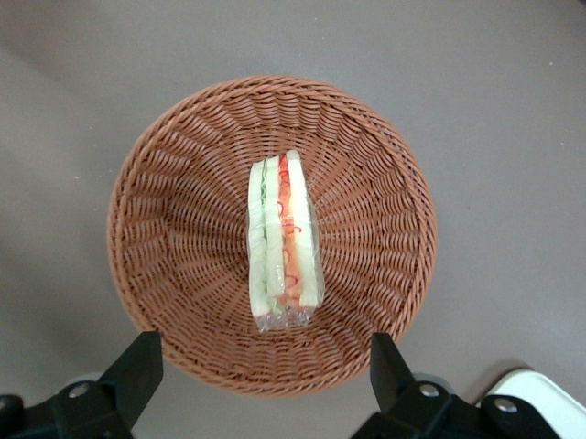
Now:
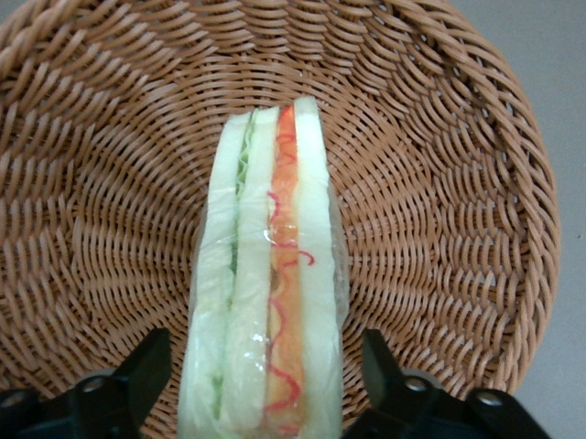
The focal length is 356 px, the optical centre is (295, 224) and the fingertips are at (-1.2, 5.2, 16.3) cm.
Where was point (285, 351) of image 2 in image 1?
[291, 267]
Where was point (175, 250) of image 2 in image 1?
[228, 241]
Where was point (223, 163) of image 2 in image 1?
[253, 189]
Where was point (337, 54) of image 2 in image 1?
[307, 123]
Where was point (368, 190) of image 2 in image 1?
[333, 195]
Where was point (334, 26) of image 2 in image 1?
[303, 112]
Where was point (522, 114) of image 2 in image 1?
[404, 149]
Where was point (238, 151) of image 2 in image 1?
[260, 182]
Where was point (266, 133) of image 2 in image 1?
[273, 171]
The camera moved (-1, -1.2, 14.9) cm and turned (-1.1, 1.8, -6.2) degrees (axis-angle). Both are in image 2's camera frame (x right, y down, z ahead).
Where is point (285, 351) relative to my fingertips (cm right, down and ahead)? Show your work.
Same point in image 1: (291, 267)
Lens distortion: small
Corrected for the turn = (291, 267) rotated by (1.1, -1.8, 6.2) degrees = (276, 259)
Shift in y = 259 − 351 = -92 px
Pixels from centre = 259 − 224 = 35 px
Depth = (focal length × move down − pixels from centre × move ahead) / shift = (356 × (-1.2) − 35 × 14.9) / (-92) = (-427.2 − 521.5) / (-92) = -948.7 / (-92) = 10.3 cm
Right of the camera = (x − centre x) × depth / focal length = (285 − 295) × 10.3 / 356 = -0.3 cm
Down from the camera = (y − centre y) × depth / focal length = (351 − 224) × 10.3 / 356 = 3.7 cm
Offset = (right, down, depth) − fingertips = (-0.3, 3.7, 10.3) − (-1.2, 5.2, 16.3) = (0.9, -1.5, -6.0) cm
Between the fingers? no
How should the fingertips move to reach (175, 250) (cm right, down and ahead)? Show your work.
Same point in image 1: (228, 241)
Lens distortion: small
Corrected for the turn = (228, 241) rotated by (1.1, -1.8, 6.2) degrees = (215, 226)
Shift in x = 215 − 175 = 40 px
Pixels from centre = 215 − 295 = -80 px
Depth = (focal length × move right − pixels from centre × move ahead) / shift = (356 × (-1) − (-80) × 14.9) / 40 = (-356 − (-1192)) / 40 = 836 / 40 = 20.9 cm
Right of the camera = (x − centre x) × depth / focal length = (175 − 295) × 20.9 / 356 = -7.0 cm
Down from the camera = (y − centre y) × depth / focal length = (250 − 224) × 20.9 / 356 = 1.5 cm
Offset = (right, down, depth) − fingertips = (-7.0, 1.5, 20.9) − (-1.2, 5.2, 16.3) = (-5.8, -3.7, 4.6) cm
Between the fingers? no
